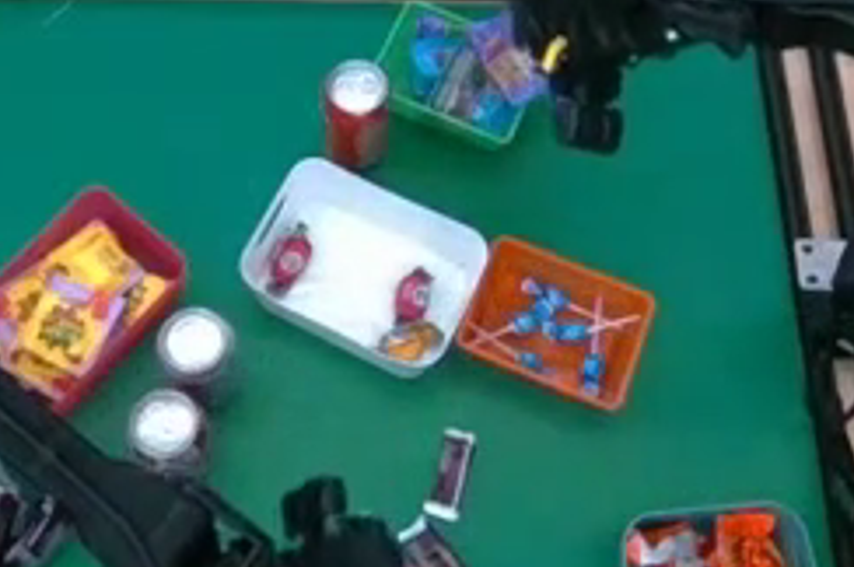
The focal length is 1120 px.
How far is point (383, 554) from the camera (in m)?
0.744
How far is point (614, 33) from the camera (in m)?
0.798
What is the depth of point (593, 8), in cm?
81.3
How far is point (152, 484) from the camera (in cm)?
68.4
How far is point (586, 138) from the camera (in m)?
0.836
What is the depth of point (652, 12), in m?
0.758
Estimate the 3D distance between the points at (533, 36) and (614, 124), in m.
0.100
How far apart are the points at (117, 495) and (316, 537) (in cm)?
20.0
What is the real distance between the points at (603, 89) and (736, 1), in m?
0.177
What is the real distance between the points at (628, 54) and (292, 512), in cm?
42.1
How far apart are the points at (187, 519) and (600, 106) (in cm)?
42.2
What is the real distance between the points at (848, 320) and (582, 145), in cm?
30.1
